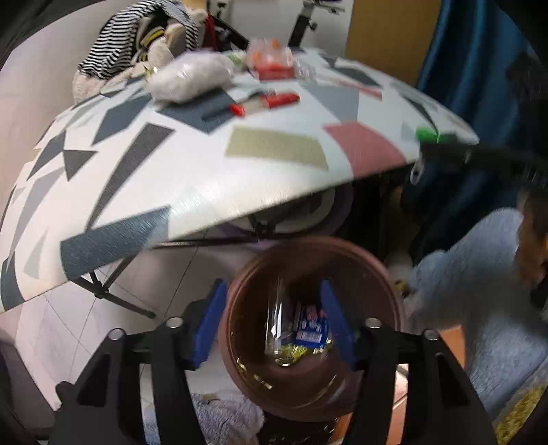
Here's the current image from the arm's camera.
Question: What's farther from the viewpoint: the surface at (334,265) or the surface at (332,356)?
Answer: The surface at (332,356).

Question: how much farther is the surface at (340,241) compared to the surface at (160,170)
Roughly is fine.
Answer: 15 cm.

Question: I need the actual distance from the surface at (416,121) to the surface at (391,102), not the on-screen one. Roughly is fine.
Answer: 6 cm.

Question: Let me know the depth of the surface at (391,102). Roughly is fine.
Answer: 27 cm.

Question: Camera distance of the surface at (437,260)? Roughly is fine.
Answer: 28 cm.

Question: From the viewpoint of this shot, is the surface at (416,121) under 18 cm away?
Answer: No.

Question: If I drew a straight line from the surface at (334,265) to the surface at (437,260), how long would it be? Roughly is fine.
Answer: 19 cm.

